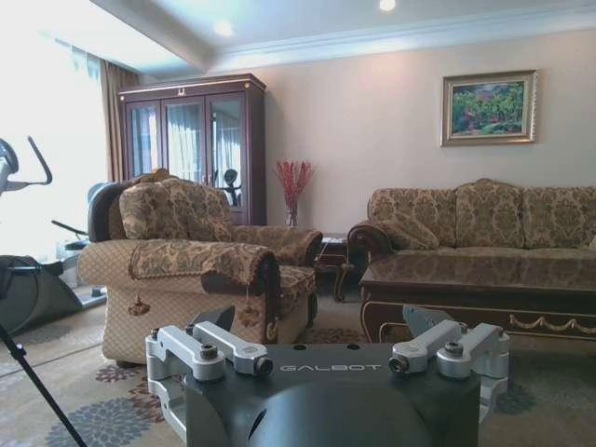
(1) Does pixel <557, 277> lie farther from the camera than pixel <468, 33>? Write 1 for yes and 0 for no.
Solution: 0
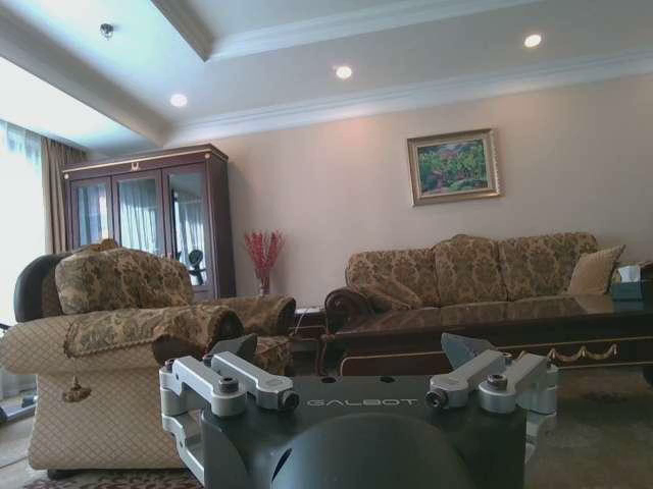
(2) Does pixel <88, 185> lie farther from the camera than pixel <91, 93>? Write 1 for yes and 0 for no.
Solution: 1
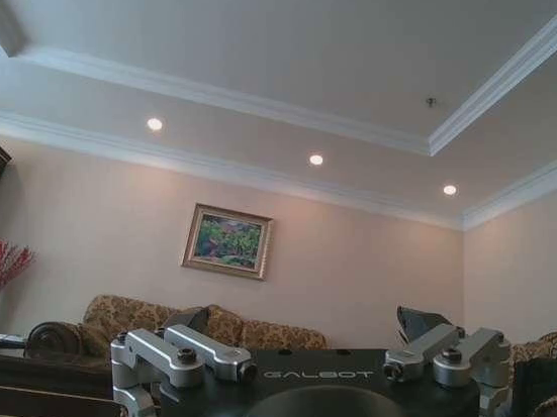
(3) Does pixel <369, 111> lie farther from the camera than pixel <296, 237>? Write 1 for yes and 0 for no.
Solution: 0
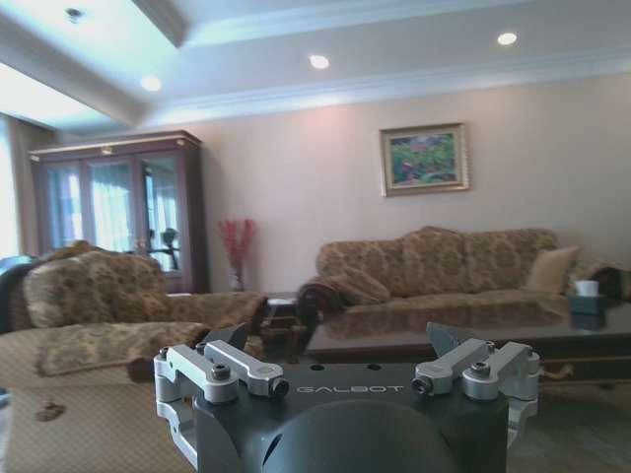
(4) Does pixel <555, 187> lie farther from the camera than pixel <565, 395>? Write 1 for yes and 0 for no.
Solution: 1
